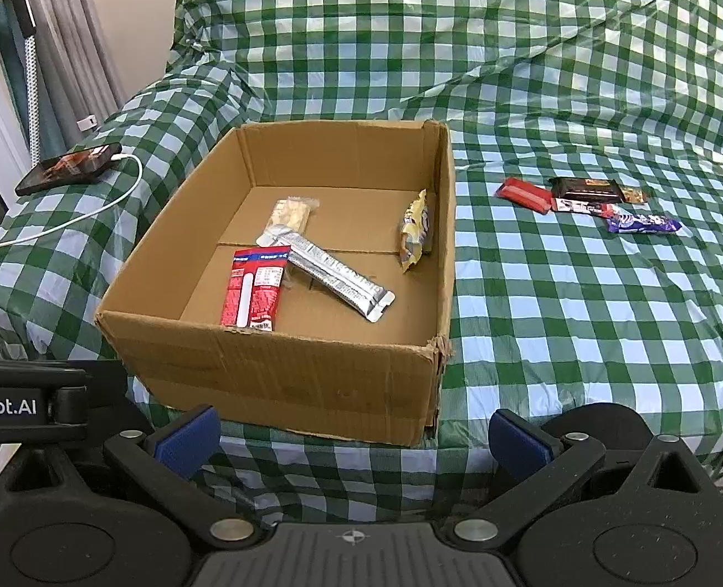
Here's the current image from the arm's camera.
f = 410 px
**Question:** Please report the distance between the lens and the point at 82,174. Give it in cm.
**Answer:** 39.8 centimeters

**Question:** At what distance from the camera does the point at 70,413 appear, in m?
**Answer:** 0.096 meters

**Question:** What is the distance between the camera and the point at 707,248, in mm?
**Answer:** 453 millimeters

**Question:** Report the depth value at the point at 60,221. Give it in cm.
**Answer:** 36.6 centimeters

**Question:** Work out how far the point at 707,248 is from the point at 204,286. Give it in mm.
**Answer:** 691 millimeters

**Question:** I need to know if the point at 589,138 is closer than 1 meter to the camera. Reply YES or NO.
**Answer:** YES

